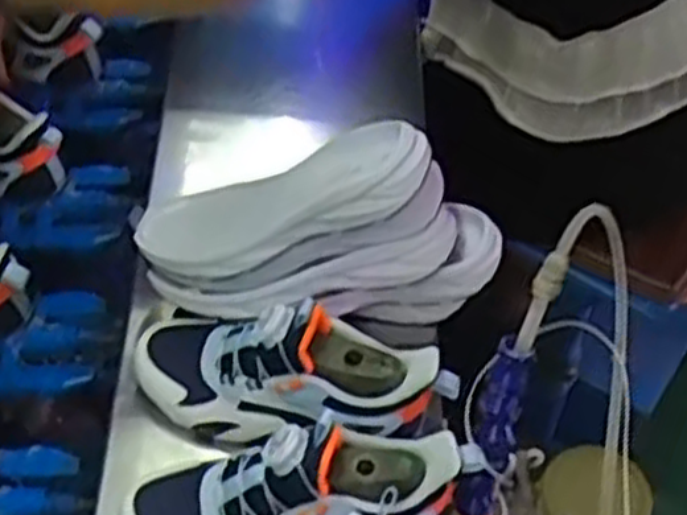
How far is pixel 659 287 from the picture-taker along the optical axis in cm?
105.6

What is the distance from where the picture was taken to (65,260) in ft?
2.78

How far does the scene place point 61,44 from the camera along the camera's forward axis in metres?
0.92

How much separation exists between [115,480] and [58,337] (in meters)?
0.16

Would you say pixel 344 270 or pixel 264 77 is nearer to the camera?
pixel 344 270

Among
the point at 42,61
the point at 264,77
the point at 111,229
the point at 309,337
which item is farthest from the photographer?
the point at 264,77

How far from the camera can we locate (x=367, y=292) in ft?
2.25

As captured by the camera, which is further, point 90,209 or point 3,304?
point 90,209

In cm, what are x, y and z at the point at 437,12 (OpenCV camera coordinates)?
(8.9, -23.2, 92.7)

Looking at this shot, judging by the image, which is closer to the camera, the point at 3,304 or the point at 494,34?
the point at 3,304

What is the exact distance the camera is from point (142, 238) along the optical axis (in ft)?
2.27

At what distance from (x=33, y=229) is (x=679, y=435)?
1049 millimetres

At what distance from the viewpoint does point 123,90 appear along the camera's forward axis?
0.94 metres

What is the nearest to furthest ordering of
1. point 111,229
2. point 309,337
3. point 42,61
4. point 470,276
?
point 309,337, point 470,276, point 111,229, point 42,61

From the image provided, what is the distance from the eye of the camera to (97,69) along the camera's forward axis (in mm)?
944

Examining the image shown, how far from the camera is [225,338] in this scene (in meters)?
0.67

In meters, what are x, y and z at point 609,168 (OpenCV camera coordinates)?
(0.268, -0.090, 0.989)

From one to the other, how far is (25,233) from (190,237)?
9.27 inches

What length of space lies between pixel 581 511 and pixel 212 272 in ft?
0.98

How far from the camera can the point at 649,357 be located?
1105 mm

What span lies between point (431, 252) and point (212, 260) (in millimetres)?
151

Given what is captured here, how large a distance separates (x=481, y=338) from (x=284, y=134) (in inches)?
37.36

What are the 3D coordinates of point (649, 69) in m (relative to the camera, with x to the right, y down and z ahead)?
(0.271, -0.167, 0.872)
